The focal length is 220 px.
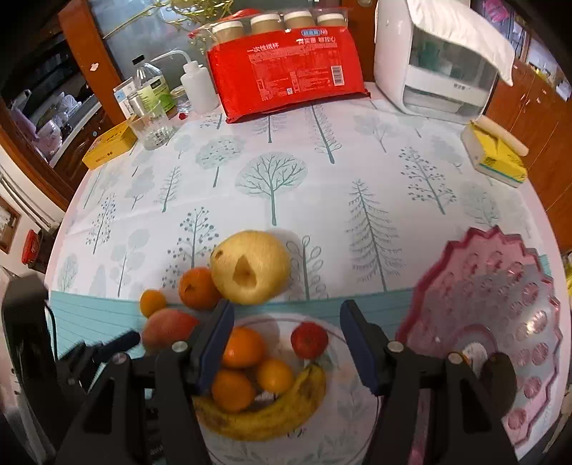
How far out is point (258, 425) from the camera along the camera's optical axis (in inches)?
5.43

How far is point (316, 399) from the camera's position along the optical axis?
0.149 metres

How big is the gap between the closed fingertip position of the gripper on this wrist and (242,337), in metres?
0.065

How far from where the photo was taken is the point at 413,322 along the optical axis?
12.8 cm

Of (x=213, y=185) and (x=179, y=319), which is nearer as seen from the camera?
(x=179, y=319)

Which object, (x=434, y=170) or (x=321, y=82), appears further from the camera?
(x=321, y=82)

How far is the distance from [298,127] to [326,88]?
0.106 metres

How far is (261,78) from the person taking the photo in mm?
290

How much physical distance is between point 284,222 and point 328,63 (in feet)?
1.041

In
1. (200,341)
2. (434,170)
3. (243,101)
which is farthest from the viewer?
(243,101)

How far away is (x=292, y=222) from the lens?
0.827ft

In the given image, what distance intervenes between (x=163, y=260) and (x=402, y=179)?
13.33 inches

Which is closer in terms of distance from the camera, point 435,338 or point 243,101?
point 435,338

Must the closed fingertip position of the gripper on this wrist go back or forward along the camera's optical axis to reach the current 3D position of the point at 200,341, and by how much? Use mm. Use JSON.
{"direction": "back", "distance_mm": 52}

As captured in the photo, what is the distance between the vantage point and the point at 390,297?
0.203 metres

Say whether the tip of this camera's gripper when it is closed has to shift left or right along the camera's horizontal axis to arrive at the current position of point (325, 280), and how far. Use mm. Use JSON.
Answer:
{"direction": "right", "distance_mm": 39}

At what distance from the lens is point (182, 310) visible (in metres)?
0.219

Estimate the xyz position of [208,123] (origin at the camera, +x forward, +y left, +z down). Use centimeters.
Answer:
(37.7, 16.0, -25.1)

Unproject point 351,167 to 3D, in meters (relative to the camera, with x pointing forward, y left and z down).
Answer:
(0.280, -0.090, -0.108)

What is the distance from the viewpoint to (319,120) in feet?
1.110

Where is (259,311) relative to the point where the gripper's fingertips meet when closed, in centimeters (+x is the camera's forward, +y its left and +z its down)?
(8.3, 2.8, 2.9)

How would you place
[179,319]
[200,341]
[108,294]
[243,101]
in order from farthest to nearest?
[243,101], [108,294], [179,319], [200,341]

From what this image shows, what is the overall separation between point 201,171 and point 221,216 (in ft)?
0.335

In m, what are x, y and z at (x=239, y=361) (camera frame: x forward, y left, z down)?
(0.161, 0.039, 0.096)

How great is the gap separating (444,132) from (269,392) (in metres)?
0.516

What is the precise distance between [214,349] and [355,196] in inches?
9.36

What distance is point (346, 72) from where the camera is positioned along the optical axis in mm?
308
